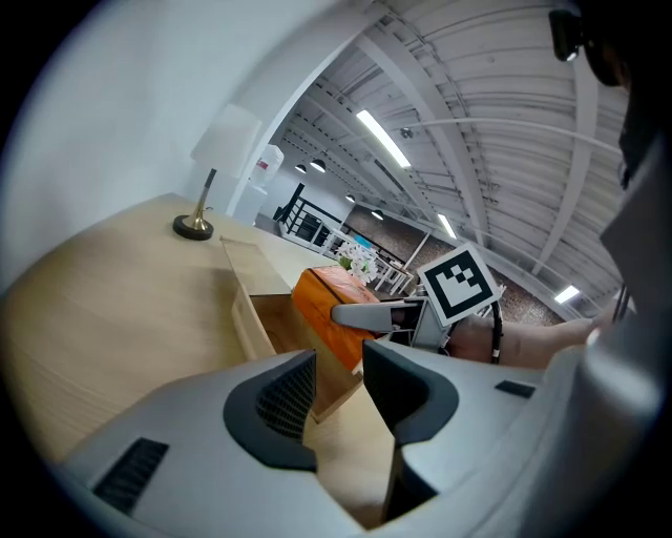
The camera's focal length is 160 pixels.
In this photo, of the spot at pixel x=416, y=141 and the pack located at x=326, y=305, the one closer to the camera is the pack located at x=326, y=305.
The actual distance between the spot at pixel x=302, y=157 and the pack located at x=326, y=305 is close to 5.89m.
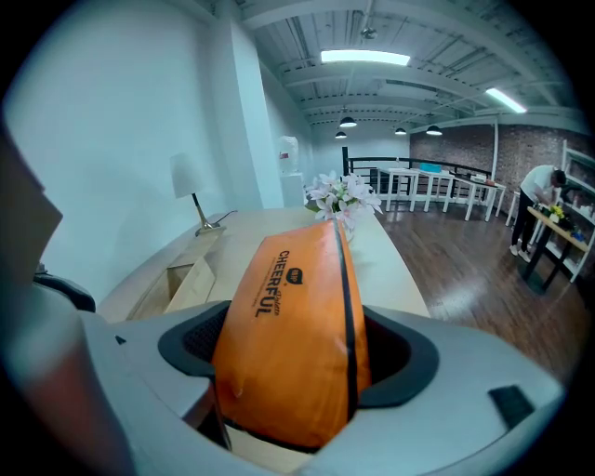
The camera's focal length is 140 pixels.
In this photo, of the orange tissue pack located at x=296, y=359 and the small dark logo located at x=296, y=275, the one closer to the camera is the orange tissue pack.
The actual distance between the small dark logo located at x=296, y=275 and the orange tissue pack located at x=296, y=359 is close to 0.05m.
